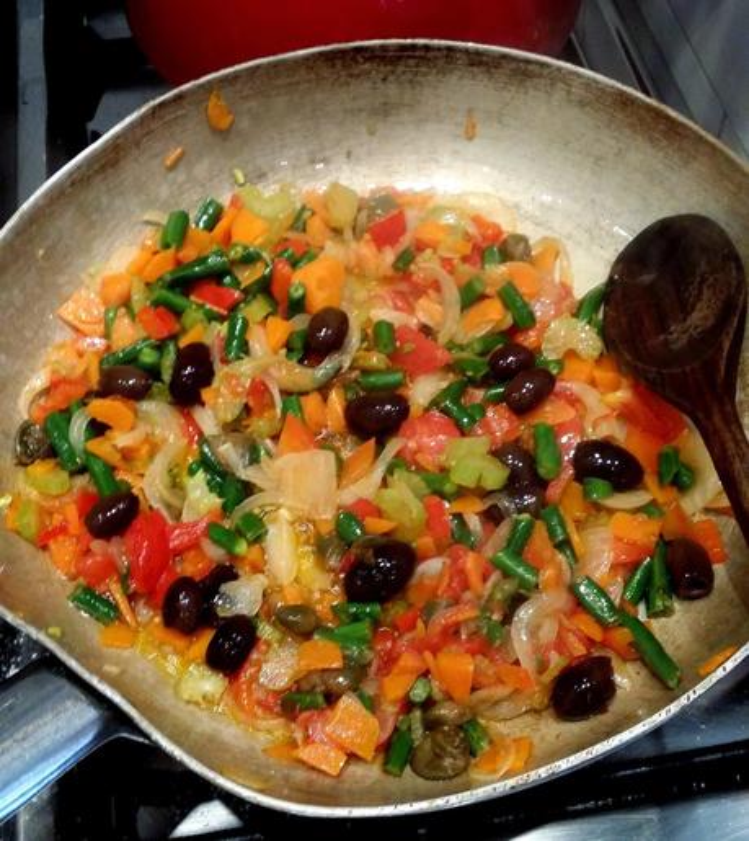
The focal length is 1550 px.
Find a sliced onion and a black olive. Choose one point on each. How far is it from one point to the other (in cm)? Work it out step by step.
Sliced onion: at (371, 477), depth ≈ 49.4 cm
Black olive: at (379, 569), depth ≈ 46.5 cm
Difference across the image ≈ 2.6 cm
Depth difference = 49.4 - 46.5 = 2.9 cm
Straight-line distance = √(difference across the image² + depth difference²) = √(2.6² + 2.9²) = 3.9 cm
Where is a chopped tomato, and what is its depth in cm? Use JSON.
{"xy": [147, 551], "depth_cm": 48.3}
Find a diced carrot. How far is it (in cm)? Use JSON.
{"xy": [353, 727], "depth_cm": 45.5}
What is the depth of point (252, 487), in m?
0.50
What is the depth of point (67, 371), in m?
0.53
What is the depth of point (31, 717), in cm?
42.1
